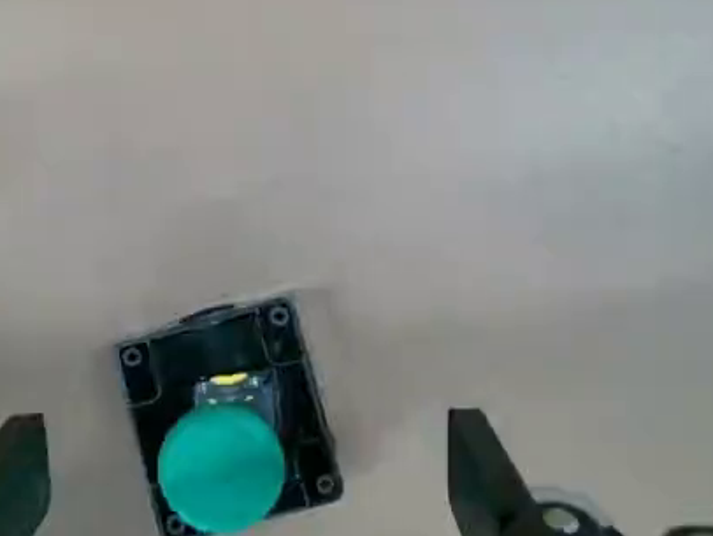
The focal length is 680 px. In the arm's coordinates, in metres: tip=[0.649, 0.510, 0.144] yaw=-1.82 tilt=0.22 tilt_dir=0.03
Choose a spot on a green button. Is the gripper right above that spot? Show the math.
Green button: at (222, 463)
Where the gripper would land: (289, 345)
Offset right in the image ≈ -0.019 m
Offset up in the image ≈ -0.032 m
Image right, in the arm's axes = (cos(yaw), sin(yaw)) = (cos(-1.82), sin(-1.82)) = (-0.247, -0.969)
Image up, in the arm's axes = (-sin(yaw), cos(yaw)) = (0.969, -0.247)
Move = offset right * image right + offset up * image up = -0.019 * (-0.247, -0.969) + (-0.032) * (0.969, -0.247) = (-0.026, 0.026) m
Target = tip + move = (0.649, 0.510) + (-0.026, 0.026) = (0.623, 0.536) m
Distance to move = sqrt((-0.026)^2 + 0.026^2) = 0.037 m
Lined up (within 0.02 m)? 0.037 >= 0.02, so no
